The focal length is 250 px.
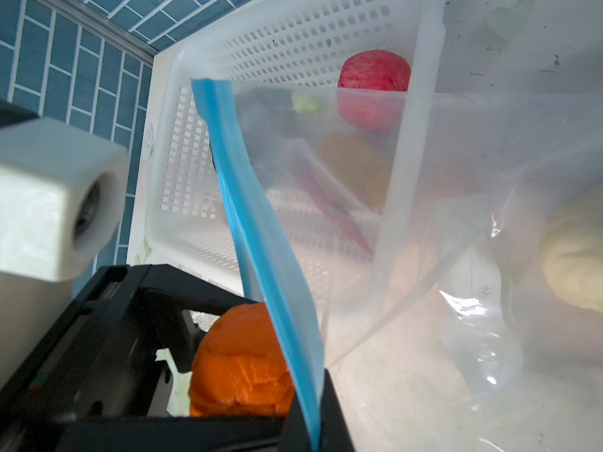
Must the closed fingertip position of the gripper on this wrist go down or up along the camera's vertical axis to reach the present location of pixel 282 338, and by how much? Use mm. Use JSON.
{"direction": "up", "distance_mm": 23}

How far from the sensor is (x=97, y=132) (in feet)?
2.06

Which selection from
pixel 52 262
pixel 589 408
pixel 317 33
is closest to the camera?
pixel 52 262

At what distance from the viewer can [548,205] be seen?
19.6 centimetres

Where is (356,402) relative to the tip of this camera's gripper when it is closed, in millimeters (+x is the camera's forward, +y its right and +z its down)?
(179, 58, 127)

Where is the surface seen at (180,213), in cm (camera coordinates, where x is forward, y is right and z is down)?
(38.4, -17.7, -1.7)

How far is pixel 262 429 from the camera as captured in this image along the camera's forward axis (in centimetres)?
7.4

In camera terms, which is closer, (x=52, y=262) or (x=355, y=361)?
(x=52, y=262)

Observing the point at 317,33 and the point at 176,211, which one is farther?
the point at 176,211

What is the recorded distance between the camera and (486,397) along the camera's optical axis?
20.5 cm

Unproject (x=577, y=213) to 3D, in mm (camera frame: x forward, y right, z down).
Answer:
(179, 202, -9)

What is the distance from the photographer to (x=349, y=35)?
25.7 centimetres

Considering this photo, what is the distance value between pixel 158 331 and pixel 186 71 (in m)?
0.35

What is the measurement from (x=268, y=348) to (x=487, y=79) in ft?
0.94

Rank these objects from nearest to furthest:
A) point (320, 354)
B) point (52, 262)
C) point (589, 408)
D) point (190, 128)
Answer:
point (52, 262) < point (320, 354) < point (589, 408) < point (190, 128)

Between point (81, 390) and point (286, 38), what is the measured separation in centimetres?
31.8

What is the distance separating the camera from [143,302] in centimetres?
11.5

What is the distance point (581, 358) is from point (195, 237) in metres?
0.41

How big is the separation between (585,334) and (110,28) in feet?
3.02

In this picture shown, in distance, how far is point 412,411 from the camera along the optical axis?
23.7 cm

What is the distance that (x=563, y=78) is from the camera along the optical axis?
0.665 ft

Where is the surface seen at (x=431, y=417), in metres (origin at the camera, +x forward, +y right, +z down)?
(0.227, 0.121, 0.167)

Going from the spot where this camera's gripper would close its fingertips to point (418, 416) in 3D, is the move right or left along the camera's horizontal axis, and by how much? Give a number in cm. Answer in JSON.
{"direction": "right", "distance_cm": 10.9}

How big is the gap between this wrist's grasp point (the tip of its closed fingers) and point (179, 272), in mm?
76

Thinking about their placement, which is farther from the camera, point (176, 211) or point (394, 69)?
point (176, 211)

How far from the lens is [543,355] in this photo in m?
0.19

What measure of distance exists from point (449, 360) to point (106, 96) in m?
0.83
